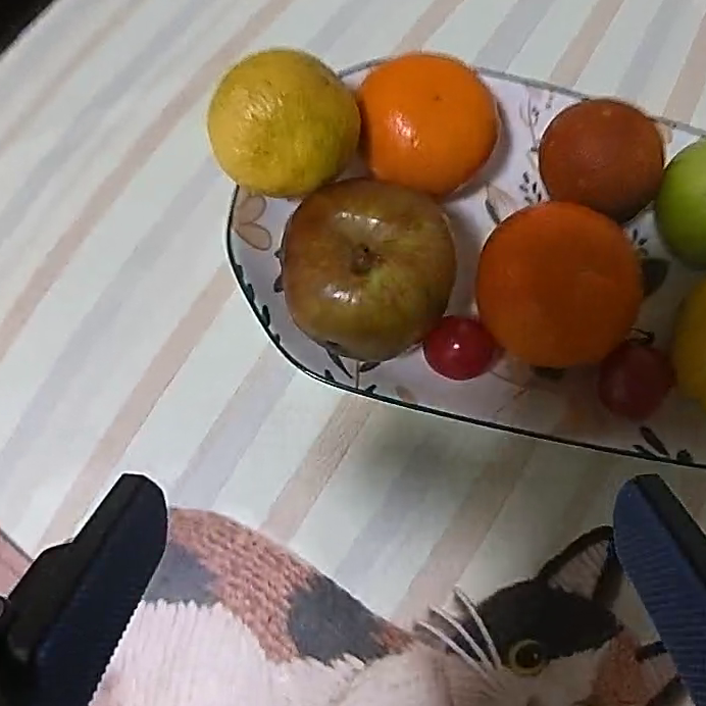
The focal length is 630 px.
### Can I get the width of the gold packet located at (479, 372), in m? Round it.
I can't see the gold packet here.

### Point to the brownish apple, then give the depth in m.
(368, 265), 0.20 metres

